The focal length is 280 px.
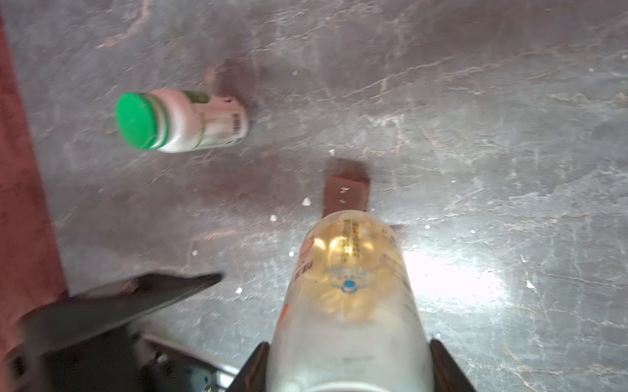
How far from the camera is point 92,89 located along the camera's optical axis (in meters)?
0.424

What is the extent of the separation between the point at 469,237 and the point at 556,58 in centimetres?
14.1

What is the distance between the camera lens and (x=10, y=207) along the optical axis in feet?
1.823

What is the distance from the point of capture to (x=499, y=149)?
0.214 metres

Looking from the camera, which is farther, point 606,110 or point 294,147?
point 294,147

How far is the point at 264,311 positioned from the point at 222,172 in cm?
17.1

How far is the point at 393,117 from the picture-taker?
0.814 ft

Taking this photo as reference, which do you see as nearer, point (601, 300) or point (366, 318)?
point (366, 318)

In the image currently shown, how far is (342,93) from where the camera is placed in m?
0.264

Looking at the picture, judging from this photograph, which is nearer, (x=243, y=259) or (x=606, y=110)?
(x=606, y=110)

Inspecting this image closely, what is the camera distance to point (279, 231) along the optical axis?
332 mm

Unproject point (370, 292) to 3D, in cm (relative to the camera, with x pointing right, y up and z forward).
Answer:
(1.8, -2.8, 8.7)

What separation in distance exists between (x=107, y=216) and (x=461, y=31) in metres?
0.526

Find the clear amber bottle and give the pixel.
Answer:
(347, 295)

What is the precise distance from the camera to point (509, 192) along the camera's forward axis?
0.217 m

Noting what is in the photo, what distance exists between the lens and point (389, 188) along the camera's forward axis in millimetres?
262

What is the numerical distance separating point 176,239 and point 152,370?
0.250 meters

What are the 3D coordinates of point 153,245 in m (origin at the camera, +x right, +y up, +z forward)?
(-0.231, -0.067, 0.441)
